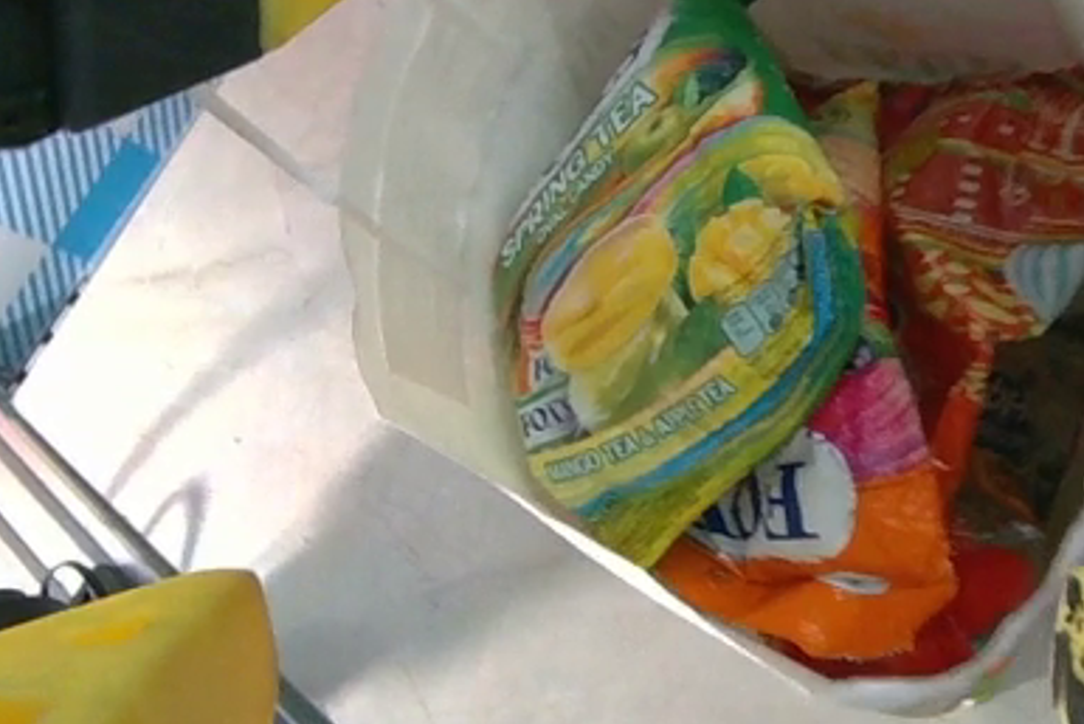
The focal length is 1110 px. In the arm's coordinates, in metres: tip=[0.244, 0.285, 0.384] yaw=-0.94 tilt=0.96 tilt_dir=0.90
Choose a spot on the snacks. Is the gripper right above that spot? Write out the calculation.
Snacks: pixel (803, 376)
Where the gripper would land: (913, 691)
Gap right in the picture ≈ -0.021 m
Gap up in the picture ≈ 0.068 m
Picture right, in the arm's axes = (cos(yaw), sin(yaw)) = (cos(-0.94), sin(-0.94)) = (0.590, -0.808)
Picture up, in the arm's axes = (-sin(yaw), cos(yaw)) = (0.808, 0.590)
Move = gap right × picture right + gap up × picture up = -0.021 × (0.590, -0.808) + 0.068 × (0.808, 0.590) = (0.043, 0.057) m
Goal = tip + move = (0.244, 0.285) + (0.043, 0.057) = (0.287, 0.342) m
Distance to move = √(0.043² + 0.057²) = 0.071 m
Lined up (within 0.02 m)? 0.071 ≥ 0.02, so no
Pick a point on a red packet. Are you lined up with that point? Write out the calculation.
Red packet: pixel (1015, 187)
Where the gripper would land: (913, 691)
Gap right in the picture ≈ 0.032 m
Gap up in the picture ≈ 0.117 m
Picture right, in the arm's axes = (cos(yaw), sin(yaw)) = (cos(-0.94), sin(-0.94)) = (0.590, -0.808)
Picture up, in the arm's axes = (-sin(yaw), cos(yaw)) = (0.808, 0.590)
Move = gap right × picture right + gap up × picture up = 0.032 × (0.590, -0.808) + 0.117 × (0.808, 0.590) = (0.113, 0.043) m
Goal = tip + move = (0.244, 0.285) + (0.113, 0.043) = (0.357, 0.328) m
Distance to move = √(0.113² + 0.043²) = 0.121 m
Lined up (within 0.02 m)? 0.121 ≥ 0.02, so no
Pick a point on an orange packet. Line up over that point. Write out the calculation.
Orange packet: pixel (820, 536)
Where the gripper would land: (913, 691)
Gap right in the picture ≈ -0.027 m
Gap up in the picture ≈ 0.038 m
Picture right, in the arm's axes = (cos(yaw), sin(yaw)) = (cos(-0.94), sin(-0.94)) = (0.590, -0.808)
Picture up, in the arm's axes = (-sin(yaw), cos(yaw)) = (0.808, 0.590)
Move = gap right × picture right + gap up × picture up = -0.027 × (0.590, -0.808) + 0.038 × (0.808, 0.590) = (0.015, 0.044) m
Goal = tip + move = (0.244, 0.285) + (0.015, 0.044) = (0.259, 0.329) m
Distance to move = √(0.015² + 0.044²) = 0.046 m
Lined up to begin with (within 0.02 m)? 0.046 ≥ 0.02, so no
